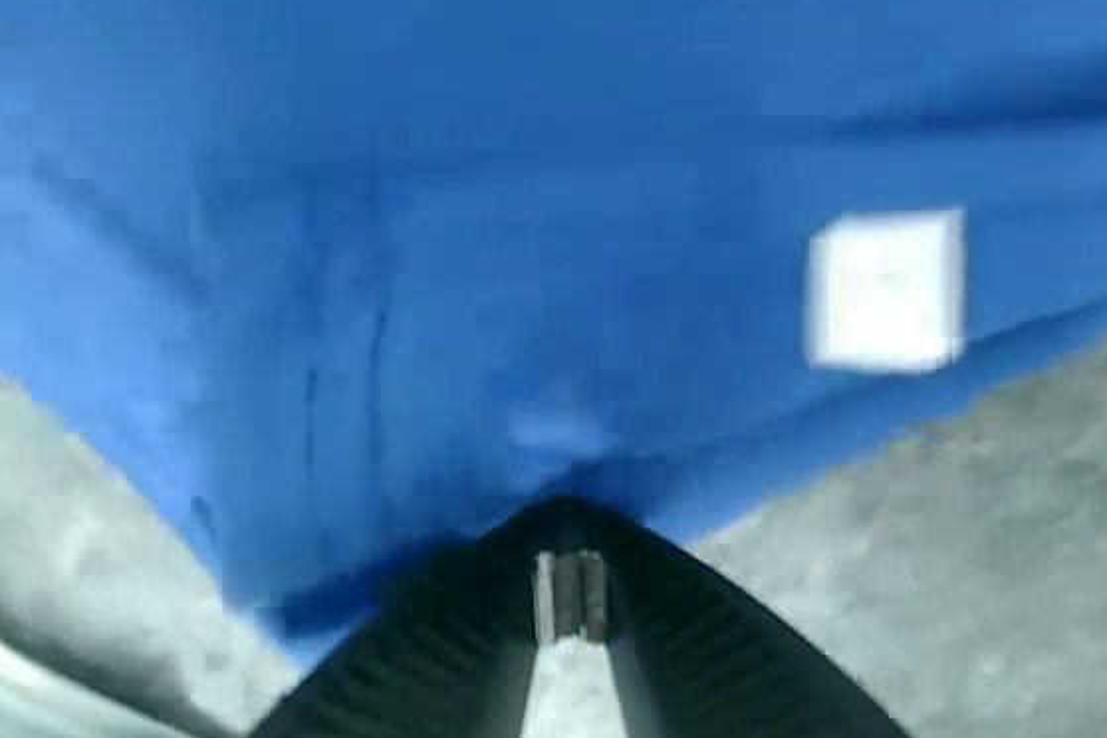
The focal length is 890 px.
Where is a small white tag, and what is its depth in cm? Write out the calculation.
Location: (889, 290)
Endpoints: (804, 290), (965, 290)
Span in the image = 965 − 804 = 161 px
Real span ≈ 2.2 cm
Distance = focal length × real span / span in the image = 890 × 2.2 / 161 = 12.2 cm
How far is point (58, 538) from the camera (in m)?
0.128
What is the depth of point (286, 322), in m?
0.112
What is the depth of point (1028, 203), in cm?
11.6
